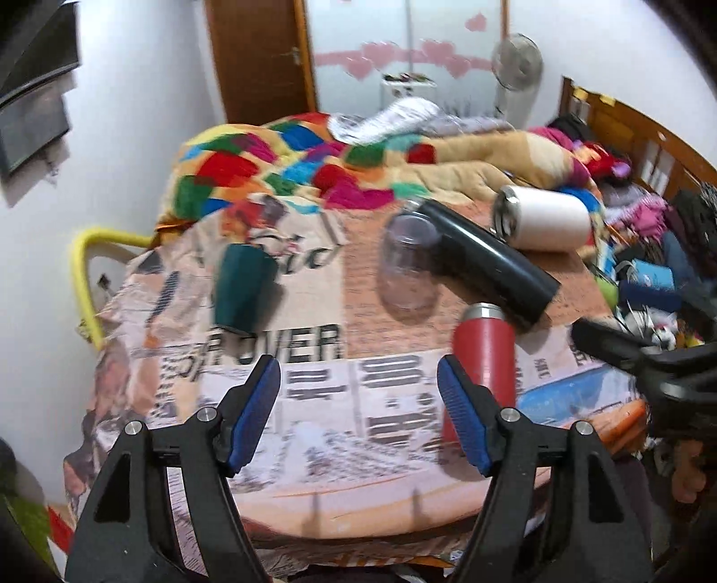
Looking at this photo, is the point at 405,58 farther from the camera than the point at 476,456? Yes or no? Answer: yes
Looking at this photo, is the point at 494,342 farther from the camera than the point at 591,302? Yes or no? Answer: no
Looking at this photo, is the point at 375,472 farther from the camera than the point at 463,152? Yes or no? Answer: no
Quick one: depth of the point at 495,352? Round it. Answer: It's 19 cm away.
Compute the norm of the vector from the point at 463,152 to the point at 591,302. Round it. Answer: Around 53 cm.
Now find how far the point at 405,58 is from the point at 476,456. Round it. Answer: Somewhere around 220 cm.
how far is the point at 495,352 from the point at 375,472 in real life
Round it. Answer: Straight line: 14 cm.
